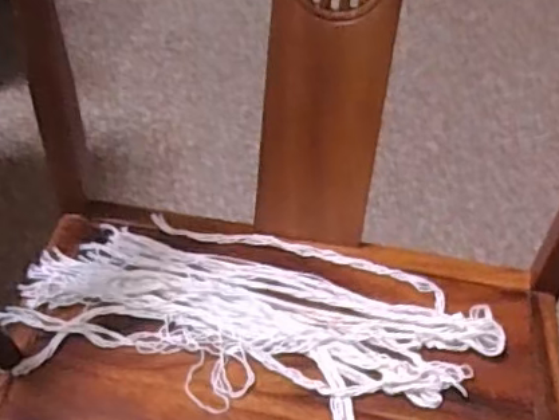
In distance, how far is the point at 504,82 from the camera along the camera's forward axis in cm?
176.1

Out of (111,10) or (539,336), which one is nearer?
(539,336)

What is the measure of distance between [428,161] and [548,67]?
17.68 inches

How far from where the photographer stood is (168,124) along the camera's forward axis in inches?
63.98

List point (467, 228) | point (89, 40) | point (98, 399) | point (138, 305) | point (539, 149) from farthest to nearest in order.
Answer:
1. point (89, 40)
2. point (539, 149)
3. point (467, 228)
4. point (138, 305)
5. point (98, 399)

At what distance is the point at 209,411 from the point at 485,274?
0.315 metres

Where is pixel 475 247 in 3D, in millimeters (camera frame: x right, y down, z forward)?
(369, 71, 1413)

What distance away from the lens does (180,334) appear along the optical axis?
2.334 ft

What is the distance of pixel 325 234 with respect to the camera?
2.602ft

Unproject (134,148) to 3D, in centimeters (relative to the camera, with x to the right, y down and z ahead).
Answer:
(-29.8, -12.7, 156.9)

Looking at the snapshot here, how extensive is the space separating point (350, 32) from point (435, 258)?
0.252 metres

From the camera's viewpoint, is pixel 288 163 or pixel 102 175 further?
pixel 102 175

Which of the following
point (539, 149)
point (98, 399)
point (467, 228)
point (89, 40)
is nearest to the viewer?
point (98, 399)

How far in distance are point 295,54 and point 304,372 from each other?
0.292m

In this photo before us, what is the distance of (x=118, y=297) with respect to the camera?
2.415 feet

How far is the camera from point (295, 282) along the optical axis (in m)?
0.756

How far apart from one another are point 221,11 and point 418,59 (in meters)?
0.503

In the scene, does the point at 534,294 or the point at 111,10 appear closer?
the point at 534,294

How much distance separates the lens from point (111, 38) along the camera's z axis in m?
1.842

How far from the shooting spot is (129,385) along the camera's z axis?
675 millimetres

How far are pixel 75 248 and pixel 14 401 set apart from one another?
171 millimetres

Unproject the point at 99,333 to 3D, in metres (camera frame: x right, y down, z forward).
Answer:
(-0.169, 0.116, 0.713)

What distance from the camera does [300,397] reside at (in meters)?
0.673
